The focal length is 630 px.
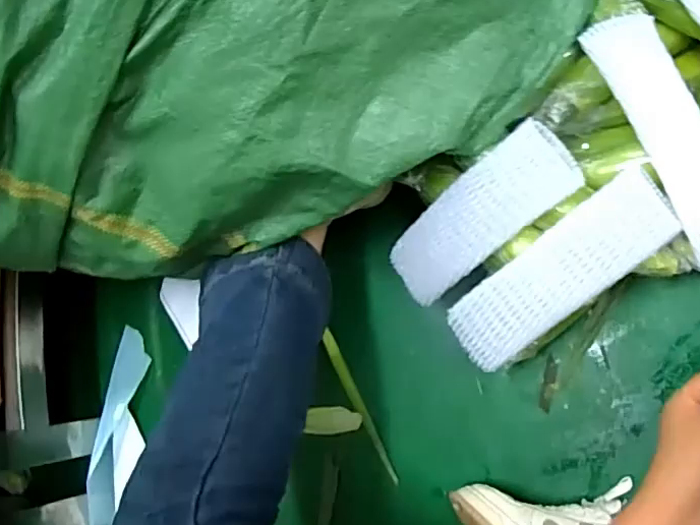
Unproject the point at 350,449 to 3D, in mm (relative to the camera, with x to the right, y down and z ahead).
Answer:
(-5, 212, 704)

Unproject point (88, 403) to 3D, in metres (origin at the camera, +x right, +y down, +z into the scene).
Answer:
(-0.415, 0.185, 0.887)

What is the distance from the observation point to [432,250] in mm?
579

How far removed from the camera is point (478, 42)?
0.510 m

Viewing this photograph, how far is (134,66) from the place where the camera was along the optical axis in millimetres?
463

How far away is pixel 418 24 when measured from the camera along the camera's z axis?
0.486m

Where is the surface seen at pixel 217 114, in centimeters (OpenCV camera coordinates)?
(-11.2, -11.8, 48.9)

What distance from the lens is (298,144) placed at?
50.0 centimetres

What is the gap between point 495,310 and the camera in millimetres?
531

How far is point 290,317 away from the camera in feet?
1.862

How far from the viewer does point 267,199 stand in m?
0.540

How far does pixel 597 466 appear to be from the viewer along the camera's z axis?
1.896ft
